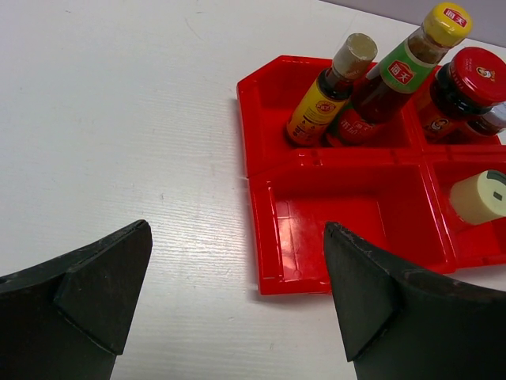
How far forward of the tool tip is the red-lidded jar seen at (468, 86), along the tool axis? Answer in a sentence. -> Projected onto the approach axis, the distance from the fingertips to the red-lidded jar seen at (468, 86) comes to 17.9 cm.
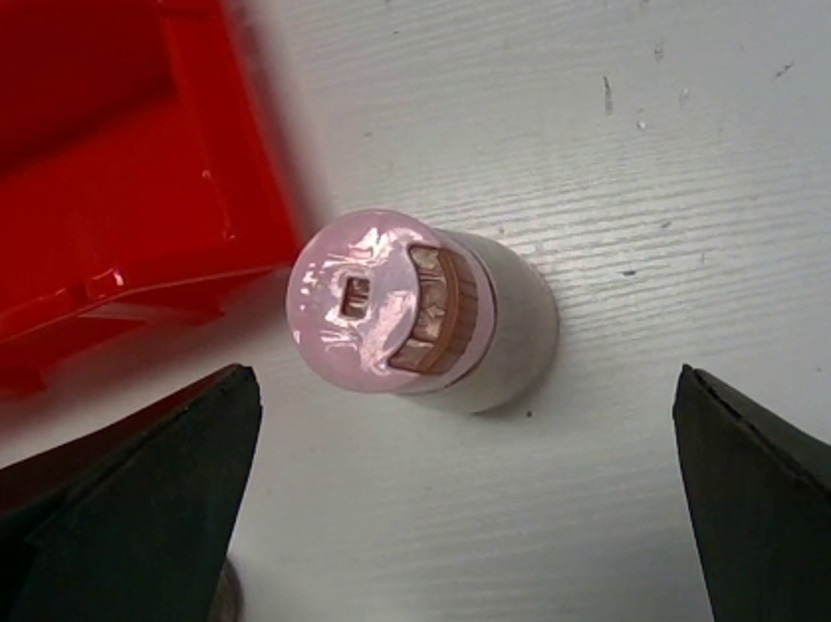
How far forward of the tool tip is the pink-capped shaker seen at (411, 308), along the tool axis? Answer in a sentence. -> Projected onto the approach axis, the distance from the fingertips to the pink-capped shaker seen at (411, 308) comes to 3.6 cm.
